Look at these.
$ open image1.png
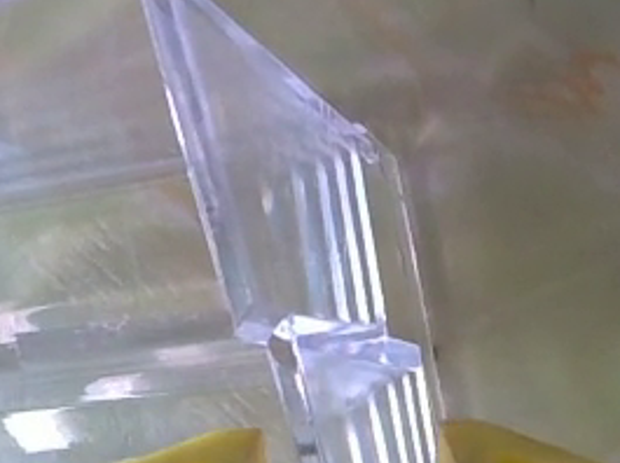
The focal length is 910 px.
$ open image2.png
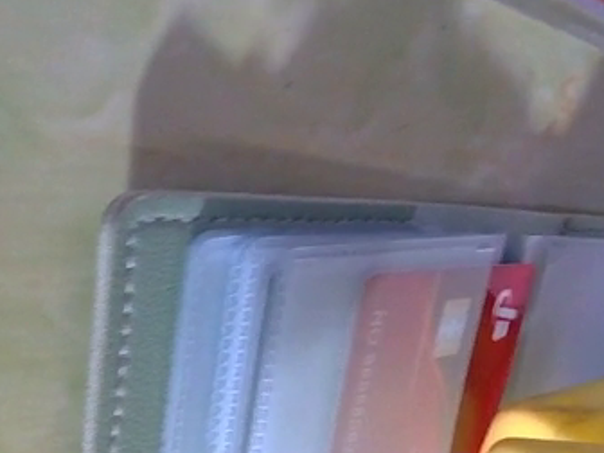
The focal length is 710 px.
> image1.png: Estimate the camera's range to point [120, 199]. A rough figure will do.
6 inches.
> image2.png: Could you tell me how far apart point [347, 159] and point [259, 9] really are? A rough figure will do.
1 inch.
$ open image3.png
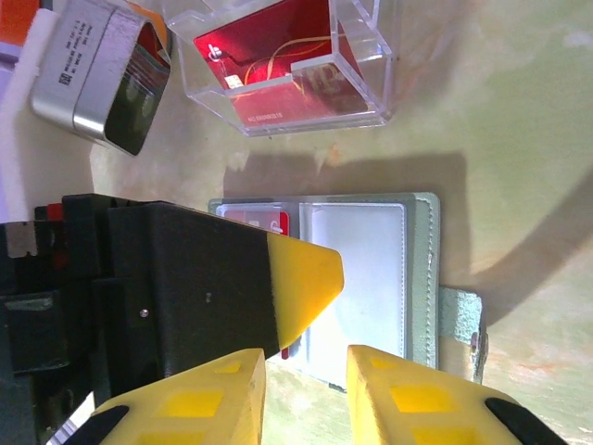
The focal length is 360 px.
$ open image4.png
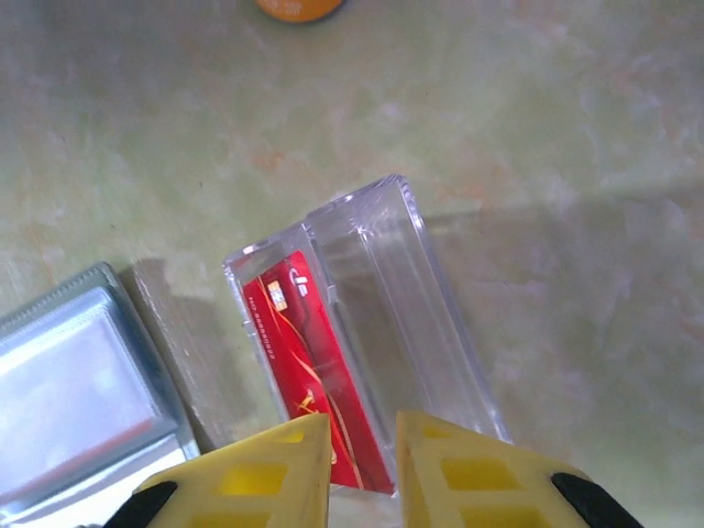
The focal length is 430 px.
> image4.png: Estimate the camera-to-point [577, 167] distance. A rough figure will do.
7 inches.
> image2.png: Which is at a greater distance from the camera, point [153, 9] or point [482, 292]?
Point [482, 292].
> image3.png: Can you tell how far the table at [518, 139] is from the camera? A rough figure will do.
5 inches.
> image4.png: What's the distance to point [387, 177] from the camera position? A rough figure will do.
7 inches.
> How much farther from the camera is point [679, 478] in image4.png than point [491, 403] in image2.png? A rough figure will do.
1 inch.
